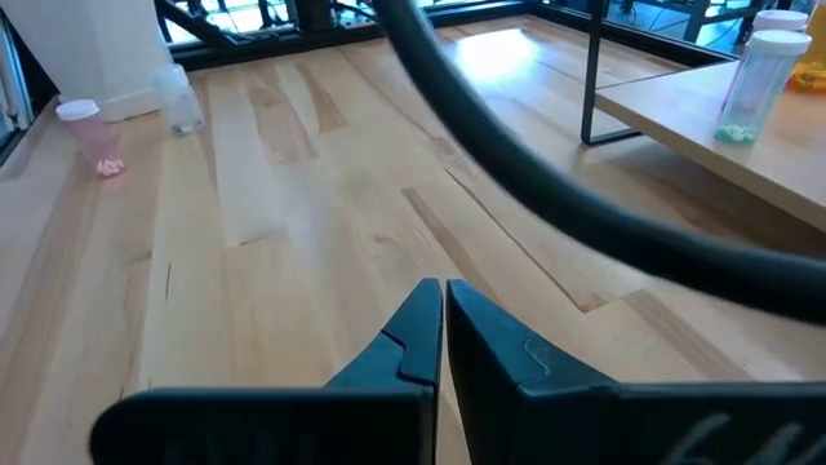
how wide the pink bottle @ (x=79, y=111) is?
about 0.025 meters

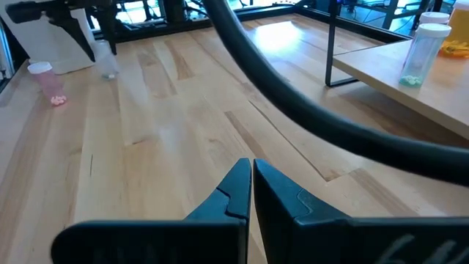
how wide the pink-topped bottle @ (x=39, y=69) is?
about 0.027 meters

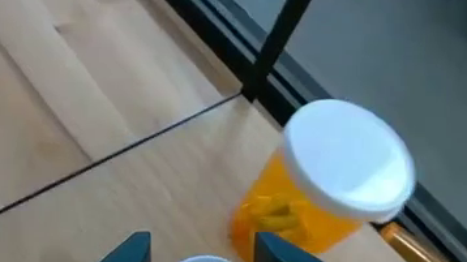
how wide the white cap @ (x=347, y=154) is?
about 0.046 meters

